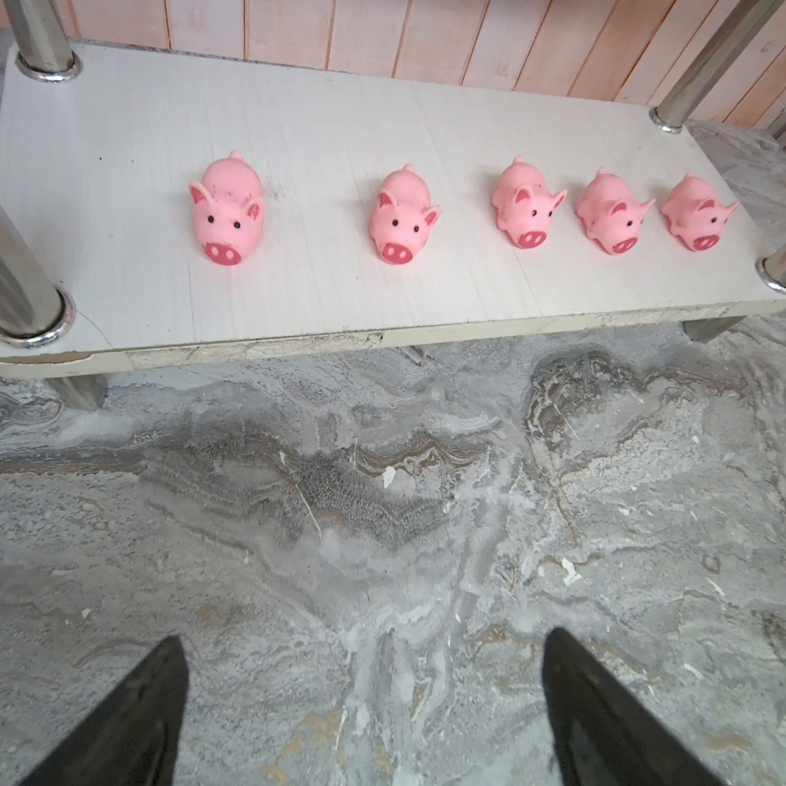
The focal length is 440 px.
In this image, the pink pig at pixel (226,194) sits on the gripper's left.
Moving straight along its axis, the tool tip reaches the level of the pink pig at pixel (226,194) after 15.1 cm.
Projected onto the approach axis, the distance from the fingertips to the neighbour pig at pixel (610,211) comes to 22.1 cm.
The side-to-side move that centers the gripper on the neighbour pig at pixel (610,211) is 14.6 cm right.
